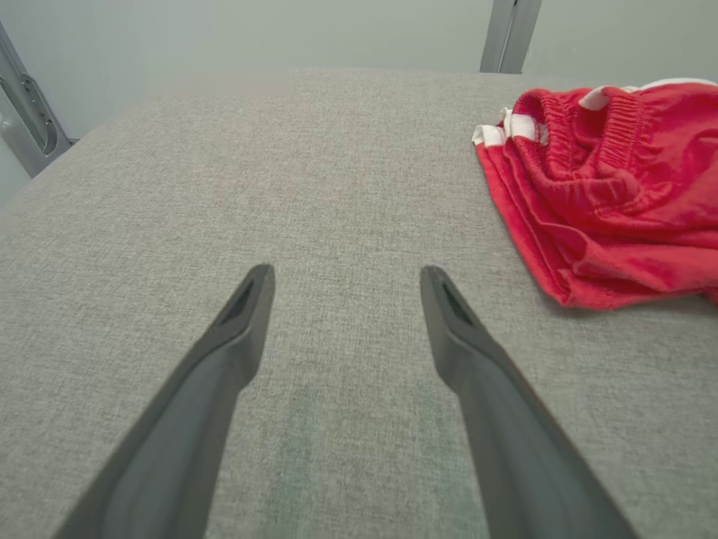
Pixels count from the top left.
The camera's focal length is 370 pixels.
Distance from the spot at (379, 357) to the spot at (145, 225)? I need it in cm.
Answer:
around 15.4 cm
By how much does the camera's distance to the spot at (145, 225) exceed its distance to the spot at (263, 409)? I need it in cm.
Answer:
around 6.4 cm
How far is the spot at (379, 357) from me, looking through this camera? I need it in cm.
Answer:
around 15.2 cm
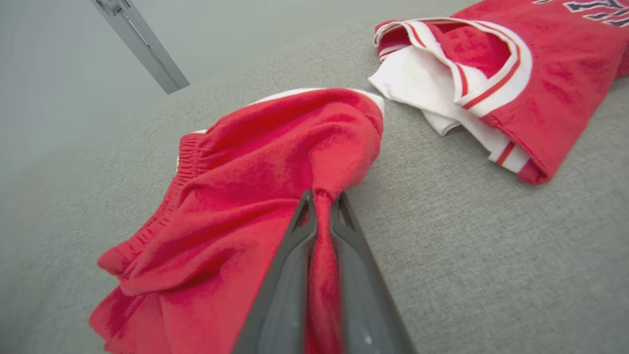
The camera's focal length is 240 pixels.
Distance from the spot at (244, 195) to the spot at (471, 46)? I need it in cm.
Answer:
around 19.9 cm
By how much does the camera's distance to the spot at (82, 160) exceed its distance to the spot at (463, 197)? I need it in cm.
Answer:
around 16.2 cm
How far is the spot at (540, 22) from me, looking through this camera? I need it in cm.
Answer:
around 17.2 cm
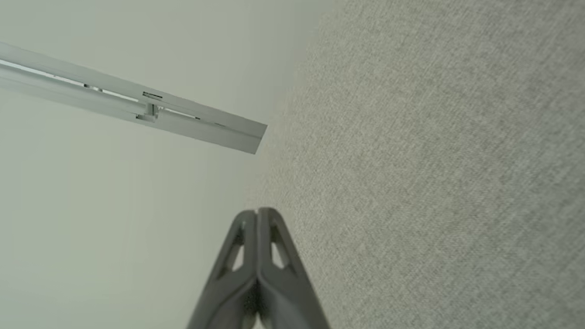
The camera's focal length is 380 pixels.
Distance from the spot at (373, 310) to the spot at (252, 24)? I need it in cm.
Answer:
around 51.9 cm
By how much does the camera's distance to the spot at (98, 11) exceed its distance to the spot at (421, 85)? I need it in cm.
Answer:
around 31.2 cm
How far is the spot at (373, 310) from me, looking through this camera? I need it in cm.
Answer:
around 20.9 cm
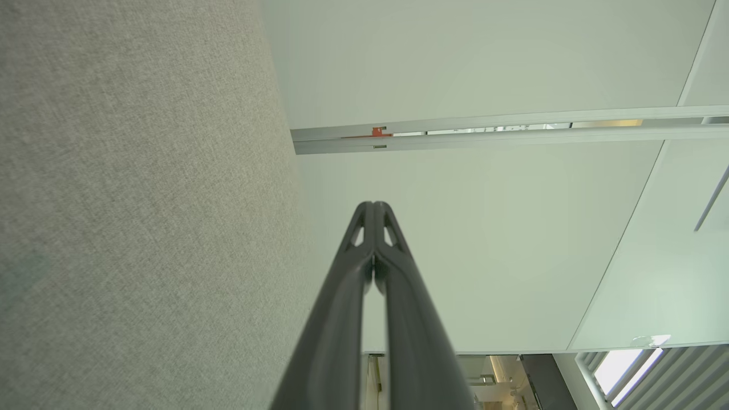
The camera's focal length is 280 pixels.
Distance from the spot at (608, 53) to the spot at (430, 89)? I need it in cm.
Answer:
around 38.2 cm
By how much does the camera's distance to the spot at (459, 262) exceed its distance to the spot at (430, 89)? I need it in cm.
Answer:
around 26.0 cm
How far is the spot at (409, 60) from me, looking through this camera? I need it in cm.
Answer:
around 58.0 cm
